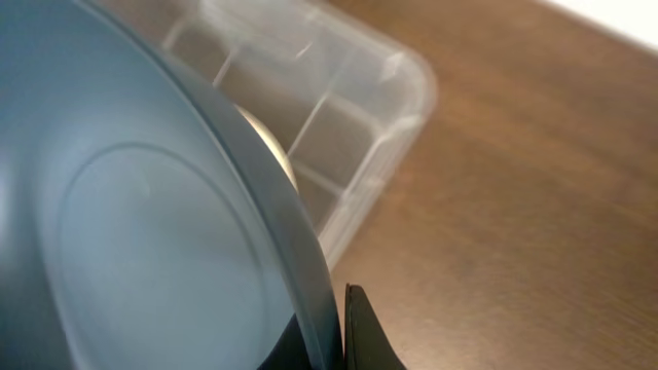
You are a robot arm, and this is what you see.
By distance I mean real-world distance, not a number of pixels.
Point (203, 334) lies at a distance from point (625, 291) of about 36.6 centimetres.
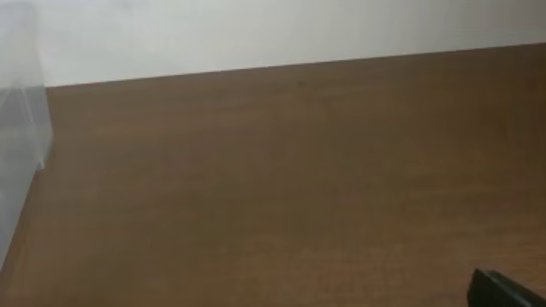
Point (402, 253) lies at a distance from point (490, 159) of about 14.9 centimetres.
